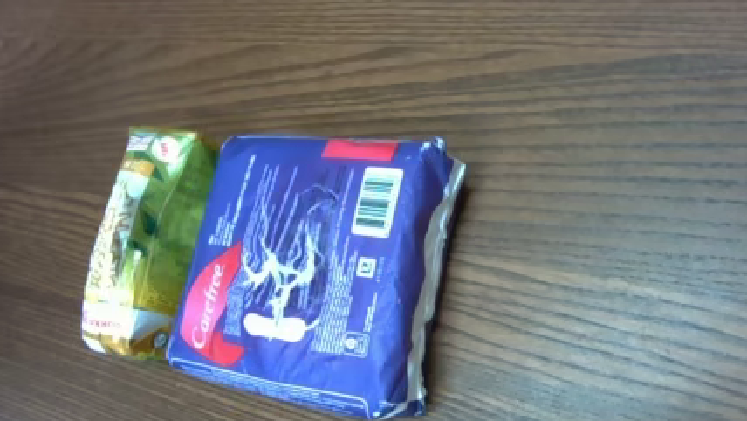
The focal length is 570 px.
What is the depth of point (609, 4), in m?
0.304
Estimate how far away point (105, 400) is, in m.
0.355
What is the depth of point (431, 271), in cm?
27.2
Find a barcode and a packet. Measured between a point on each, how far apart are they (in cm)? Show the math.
Barcode: at (379, 194), depth: about 25.8 cm
Packet: at (316, 268), depth: about 25.7 cm
Gap in the image plane: about 4.4 cm
Depth gap = 25.8 - 25.7 = 0.1 cm
Total distance = sqrt(gap in the image plane^2 + depth gap^2) = sqrt(4.4^2 + 0.1^2) = 4.4 cm
